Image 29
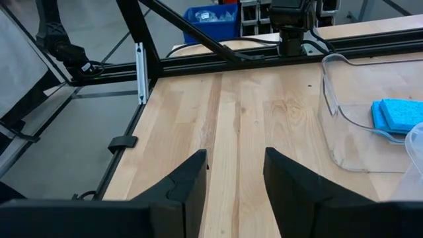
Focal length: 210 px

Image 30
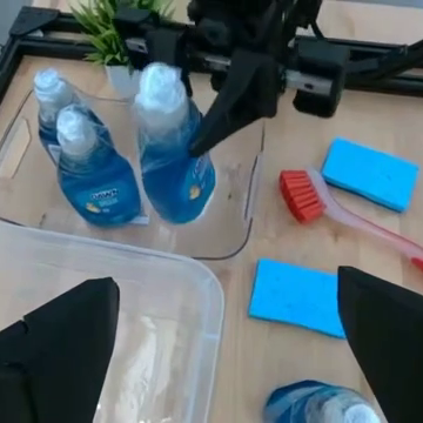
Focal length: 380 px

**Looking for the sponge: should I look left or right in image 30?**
Right.

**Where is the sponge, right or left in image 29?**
Right.

